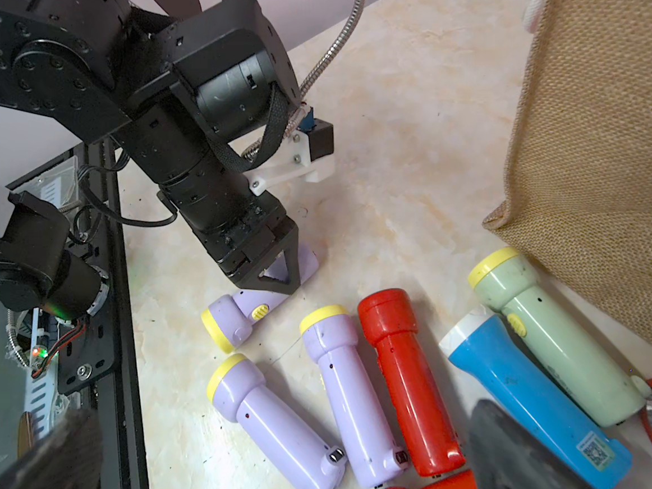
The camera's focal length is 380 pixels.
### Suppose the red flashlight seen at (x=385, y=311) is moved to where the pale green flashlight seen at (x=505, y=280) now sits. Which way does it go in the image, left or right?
right

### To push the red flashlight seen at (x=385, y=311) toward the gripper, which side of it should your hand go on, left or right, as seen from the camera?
right

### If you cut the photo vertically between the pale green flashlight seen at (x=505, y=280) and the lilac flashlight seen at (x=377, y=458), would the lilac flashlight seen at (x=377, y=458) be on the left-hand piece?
yes

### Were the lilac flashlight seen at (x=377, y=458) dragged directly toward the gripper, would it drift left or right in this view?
left

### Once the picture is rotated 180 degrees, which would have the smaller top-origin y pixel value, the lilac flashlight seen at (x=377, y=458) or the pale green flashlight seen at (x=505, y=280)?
the lilac flashlight

